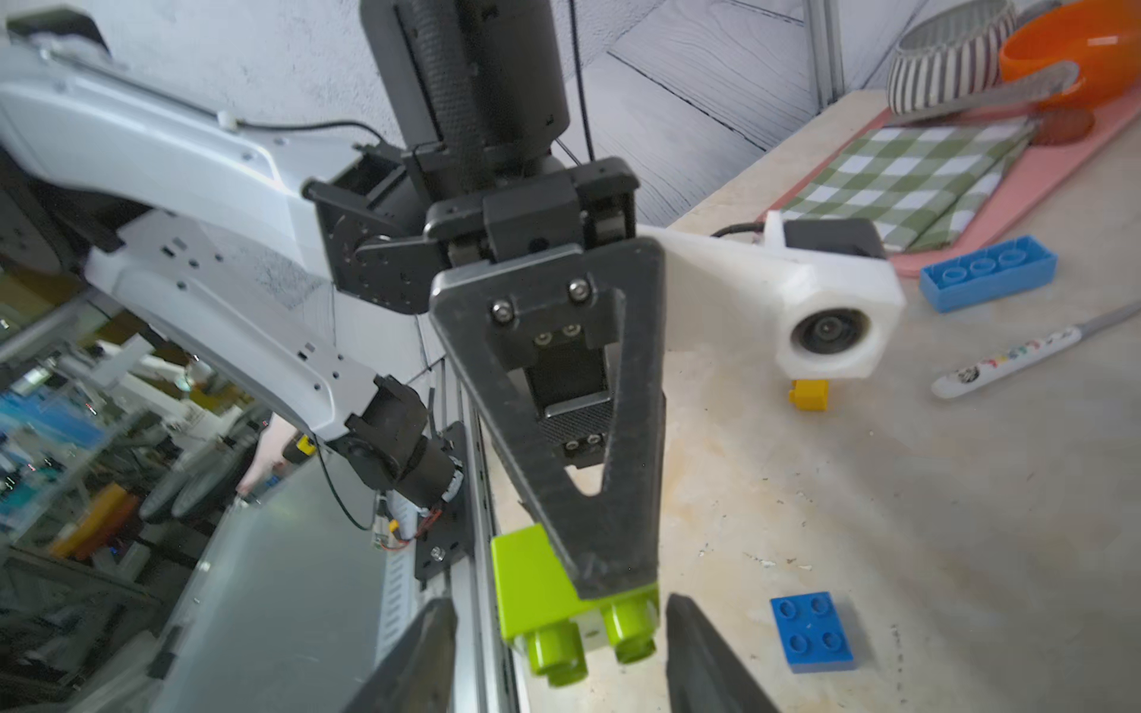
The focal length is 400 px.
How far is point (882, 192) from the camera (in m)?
0.395
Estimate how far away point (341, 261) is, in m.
0.185
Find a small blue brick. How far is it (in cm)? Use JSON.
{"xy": [810, 627], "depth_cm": 21.6}
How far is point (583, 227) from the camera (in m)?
0.117
